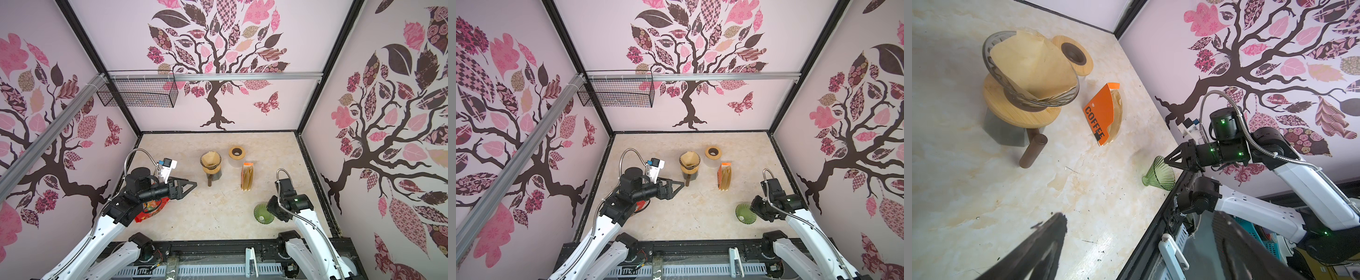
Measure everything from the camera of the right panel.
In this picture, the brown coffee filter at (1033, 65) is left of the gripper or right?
left
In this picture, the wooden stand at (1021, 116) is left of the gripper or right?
left
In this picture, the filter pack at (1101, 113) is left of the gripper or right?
left
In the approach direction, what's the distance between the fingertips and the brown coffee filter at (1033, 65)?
about 18.9 cm
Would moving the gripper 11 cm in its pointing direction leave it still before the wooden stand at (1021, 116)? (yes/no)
yes
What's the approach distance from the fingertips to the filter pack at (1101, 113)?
about 32.5 cm
